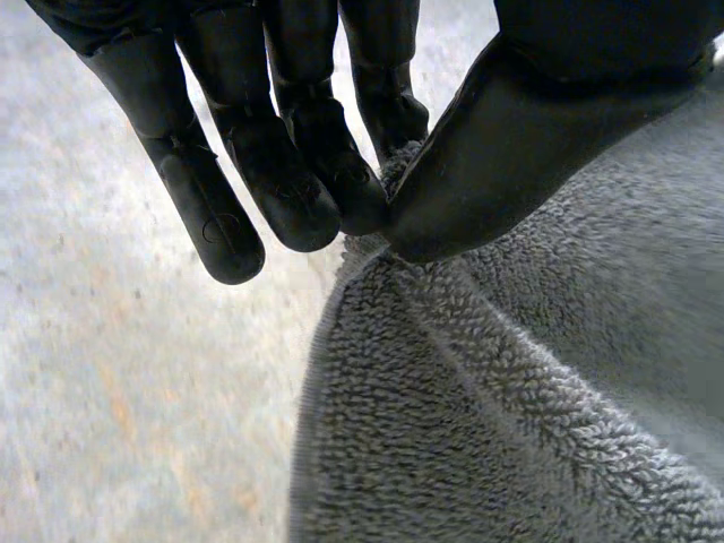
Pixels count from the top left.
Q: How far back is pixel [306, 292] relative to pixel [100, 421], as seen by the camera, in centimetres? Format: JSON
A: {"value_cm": 13.9}
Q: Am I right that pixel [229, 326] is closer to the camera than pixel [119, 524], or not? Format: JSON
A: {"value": false}
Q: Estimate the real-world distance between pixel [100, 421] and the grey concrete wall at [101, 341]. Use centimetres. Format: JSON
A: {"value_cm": 11.1}
